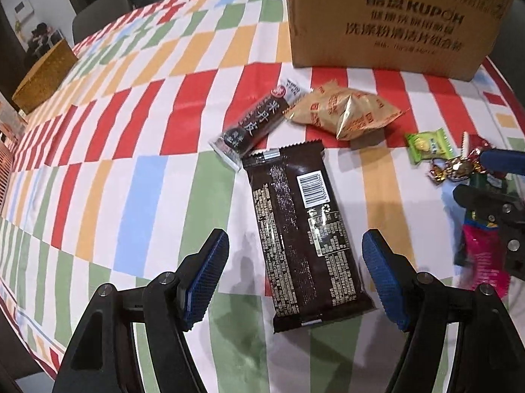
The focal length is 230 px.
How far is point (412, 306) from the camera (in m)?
0.063
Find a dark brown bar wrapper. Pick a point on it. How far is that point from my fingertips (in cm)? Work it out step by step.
Where the fingertips would meet: at (294, 233), depth ≈ 13.1 cm
Dark brown bar wrapper: at (309, 260), depth ≈ 12.9 cm
Forward = object depth - fingertip depth = 12.9 - 13.1 = -0.2 cm
Right of the fingertips ≈ 0.9 cm
Down from the fingertips ≈ 1.7 cm
Straight-line distance = √(forward² + right² + down²) = √((-0.2)² + 0.9² + 1.7²) = 1.9 cm
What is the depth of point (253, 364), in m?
0.111
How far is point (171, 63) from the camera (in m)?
0.258
